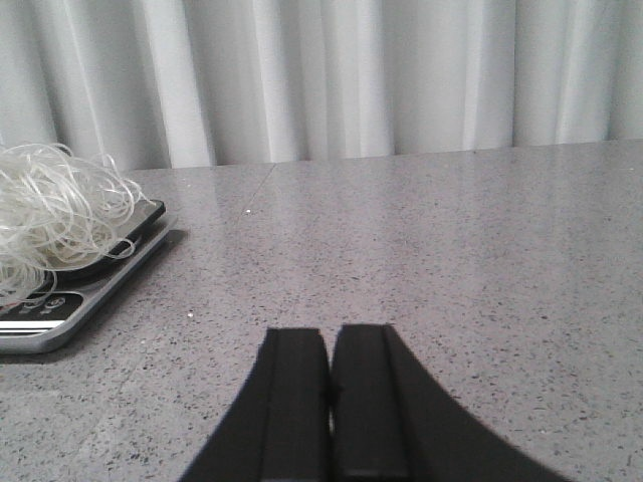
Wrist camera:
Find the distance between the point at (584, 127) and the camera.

Looks like 67.9 cm.

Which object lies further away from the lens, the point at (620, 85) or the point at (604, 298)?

The point at (620, 85), it's more distant.

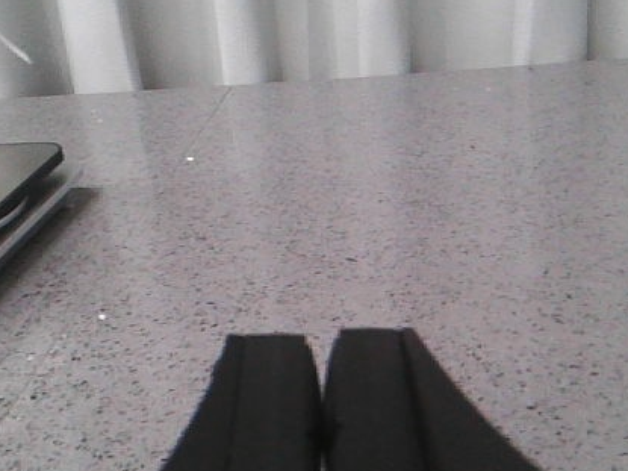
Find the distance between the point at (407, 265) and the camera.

Looks like 36.1 cm.

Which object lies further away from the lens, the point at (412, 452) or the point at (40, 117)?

The point at (40, 117), it's more distant.

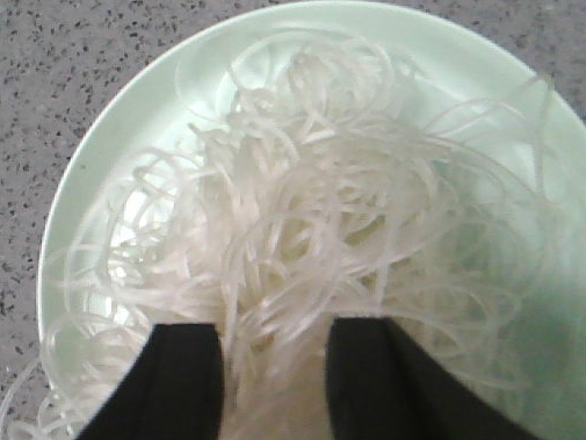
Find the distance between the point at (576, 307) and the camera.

Looks like 18.0 cm.

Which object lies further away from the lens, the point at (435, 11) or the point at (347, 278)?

The point at (435, 11), it's more distant.

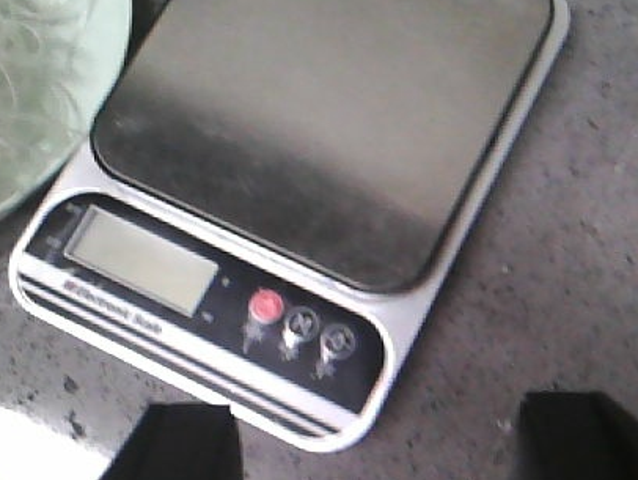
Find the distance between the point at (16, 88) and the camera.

Looks like 29.5 cm.

